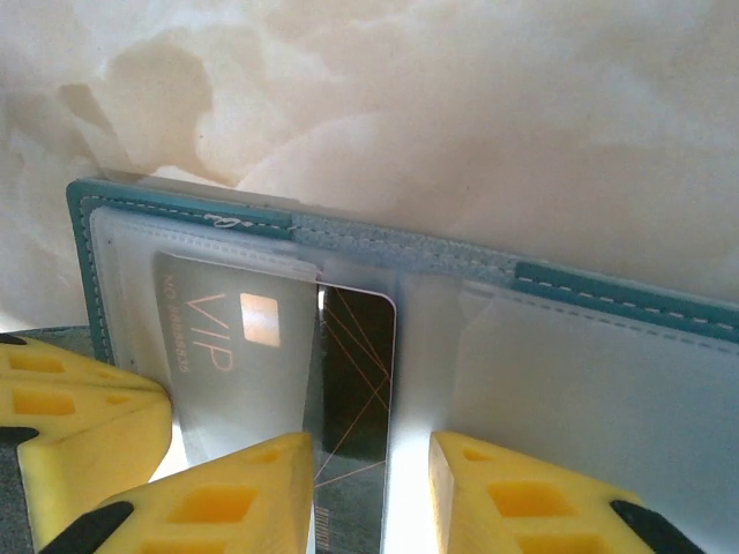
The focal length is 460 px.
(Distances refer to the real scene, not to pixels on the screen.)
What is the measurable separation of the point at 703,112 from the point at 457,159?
3.4cm

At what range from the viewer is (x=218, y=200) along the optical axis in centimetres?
9.5

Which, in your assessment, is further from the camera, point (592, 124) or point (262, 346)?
point (262, 346)

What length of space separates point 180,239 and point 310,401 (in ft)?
0.147

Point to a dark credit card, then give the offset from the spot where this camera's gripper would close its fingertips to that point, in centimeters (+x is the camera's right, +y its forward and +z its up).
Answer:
[358,369], offset (-0.3, 0.1, 1.7)

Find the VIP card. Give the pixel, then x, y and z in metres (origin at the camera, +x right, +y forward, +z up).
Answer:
(219, 335), at (-0.034, 0.103, -0.012)

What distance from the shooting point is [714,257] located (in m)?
0.067

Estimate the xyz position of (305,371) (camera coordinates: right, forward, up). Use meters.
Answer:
(-0.014, 0.099, -0.019)

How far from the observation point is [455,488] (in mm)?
70

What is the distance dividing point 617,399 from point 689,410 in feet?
0.037

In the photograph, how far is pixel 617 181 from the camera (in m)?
0.068

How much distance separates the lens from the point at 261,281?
94 mm

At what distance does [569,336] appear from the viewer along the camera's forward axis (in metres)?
0.078

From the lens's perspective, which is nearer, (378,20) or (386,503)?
(378,20)

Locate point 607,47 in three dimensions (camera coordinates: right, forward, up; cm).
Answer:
(3.3, 6.2, 3.3)

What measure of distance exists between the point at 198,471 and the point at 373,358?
37mm

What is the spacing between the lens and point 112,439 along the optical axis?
0.089m

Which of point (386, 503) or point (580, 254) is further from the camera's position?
point (386, 503)

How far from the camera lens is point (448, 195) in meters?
0.078
